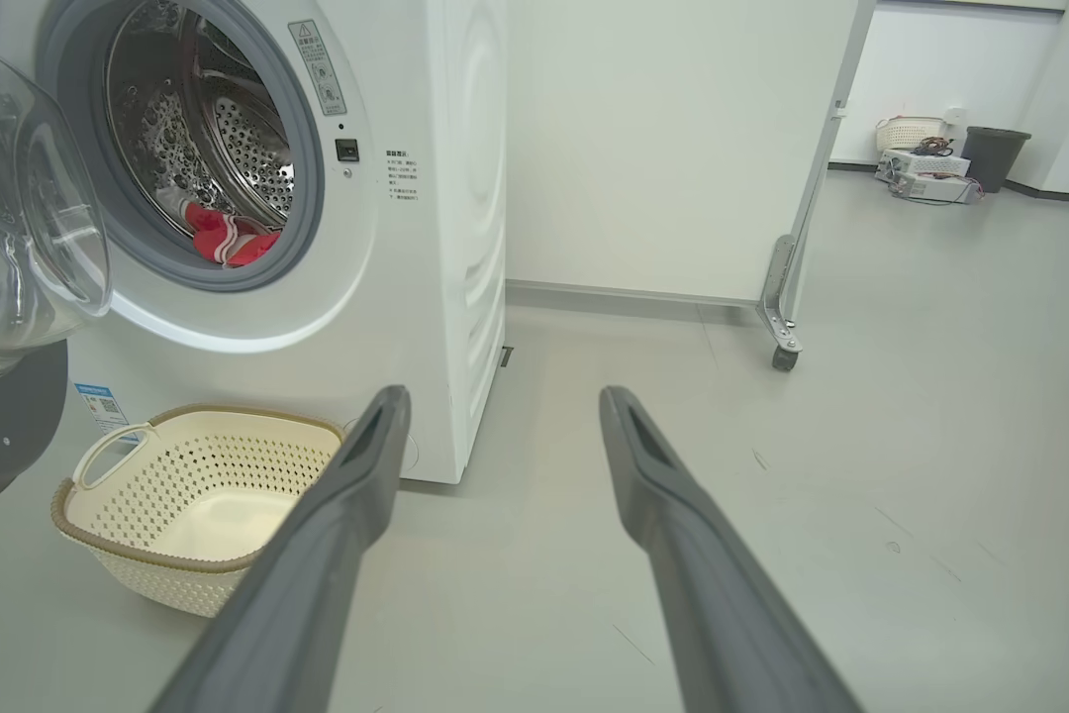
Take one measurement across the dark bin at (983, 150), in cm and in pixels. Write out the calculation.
Real size ≈ 24.9 cm
Opposite edges: (965, 140), (1011, 166)
Size in pixels = √((1011 − 965)² + (166 − 140)²) = 53 px
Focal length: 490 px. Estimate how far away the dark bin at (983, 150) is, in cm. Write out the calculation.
Depth = focal length × real size ÷ size in pixels = 490 × 24.9 ÷ 53 = 230.2 cm
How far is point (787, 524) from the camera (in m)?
0.700
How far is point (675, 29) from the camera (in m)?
0.841
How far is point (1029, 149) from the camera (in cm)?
223.8
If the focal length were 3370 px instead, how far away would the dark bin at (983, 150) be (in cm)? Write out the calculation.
Depth = focal length × real size ÷ size in pixels = 3370 × 24.9 ÷ 53 = 1583.3 cm
